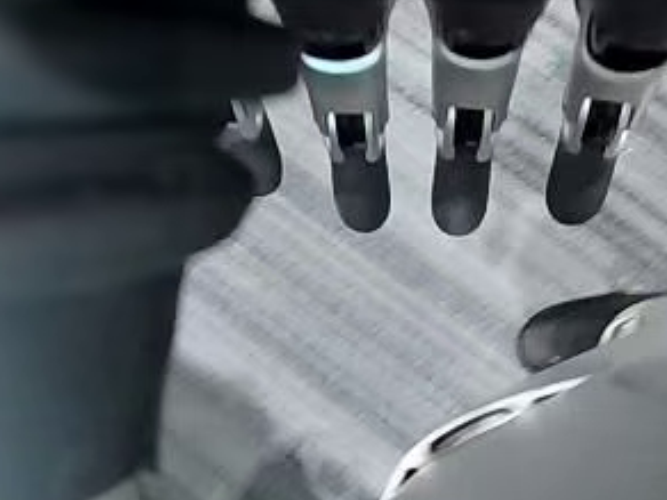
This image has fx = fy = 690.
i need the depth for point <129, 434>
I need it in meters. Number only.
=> 0.061
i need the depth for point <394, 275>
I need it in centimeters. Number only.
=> 59.4
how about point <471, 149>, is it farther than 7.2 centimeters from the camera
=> Yes.
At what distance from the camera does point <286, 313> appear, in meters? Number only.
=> 0.606
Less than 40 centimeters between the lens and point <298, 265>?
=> No.
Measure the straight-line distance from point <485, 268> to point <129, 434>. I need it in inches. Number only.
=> 21.2
